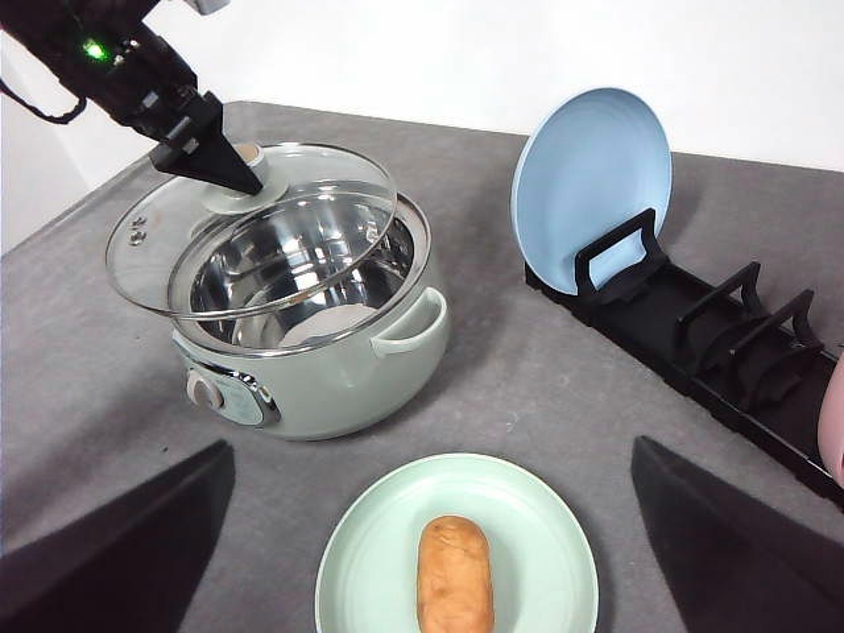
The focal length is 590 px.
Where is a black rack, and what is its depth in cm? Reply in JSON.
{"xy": [745, 339], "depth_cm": 47.7}
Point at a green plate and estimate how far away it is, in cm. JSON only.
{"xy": [541, 554], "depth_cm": 44.8}
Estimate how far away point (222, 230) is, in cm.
57.4
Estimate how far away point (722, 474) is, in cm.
48.2
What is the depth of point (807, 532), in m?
0.087
